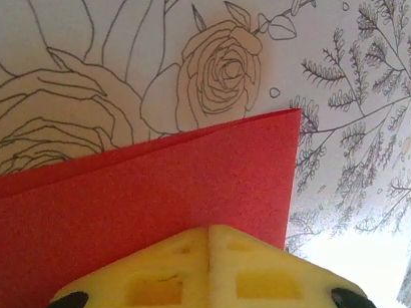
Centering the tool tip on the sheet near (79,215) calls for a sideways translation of 2 cm left.
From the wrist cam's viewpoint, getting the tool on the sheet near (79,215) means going up.
